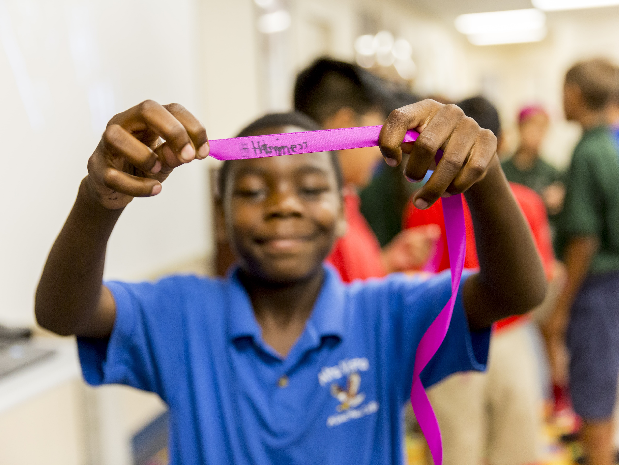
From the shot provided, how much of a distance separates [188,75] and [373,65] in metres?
2.74

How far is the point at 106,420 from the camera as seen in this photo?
1.49 metres

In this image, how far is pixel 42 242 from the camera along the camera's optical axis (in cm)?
144

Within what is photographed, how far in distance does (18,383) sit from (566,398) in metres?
2.44

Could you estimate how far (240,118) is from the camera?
114 inches

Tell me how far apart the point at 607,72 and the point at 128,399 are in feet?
7.29

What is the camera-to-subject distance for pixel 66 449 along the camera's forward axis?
5.39ft

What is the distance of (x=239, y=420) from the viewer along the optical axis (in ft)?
2.38

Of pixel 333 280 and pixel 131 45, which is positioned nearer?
pixel 333 280

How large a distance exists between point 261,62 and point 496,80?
27.2ft

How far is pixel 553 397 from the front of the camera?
2578mm

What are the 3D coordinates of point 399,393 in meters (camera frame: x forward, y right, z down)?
(0.77, 0.13, 0.24)

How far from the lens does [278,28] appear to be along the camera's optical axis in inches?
131

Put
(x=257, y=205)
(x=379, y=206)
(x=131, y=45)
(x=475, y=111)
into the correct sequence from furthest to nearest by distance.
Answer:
(x=379, y=206) > (x=131, y=45) > (x=475, y=111) > (x=257, y=205)

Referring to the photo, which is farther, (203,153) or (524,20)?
(524,20)

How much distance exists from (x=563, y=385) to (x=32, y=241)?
2.46 meters

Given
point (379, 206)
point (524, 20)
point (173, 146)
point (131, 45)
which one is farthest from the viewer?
point (524, 20)

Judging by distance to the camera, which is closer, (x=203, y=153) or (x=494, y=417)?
(x=203, y=153)

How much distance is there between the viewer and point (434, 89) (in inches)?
283

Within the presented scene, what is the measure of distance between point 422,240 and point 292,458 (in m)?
0.83

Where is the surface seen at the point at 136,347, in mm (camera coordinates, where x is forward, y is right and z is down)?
(719, -240, 159)

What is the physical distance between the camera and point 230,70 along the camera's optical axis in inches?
110

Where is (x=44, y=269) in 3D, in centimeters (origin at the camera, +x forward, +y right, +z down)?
(58, -30, 4)
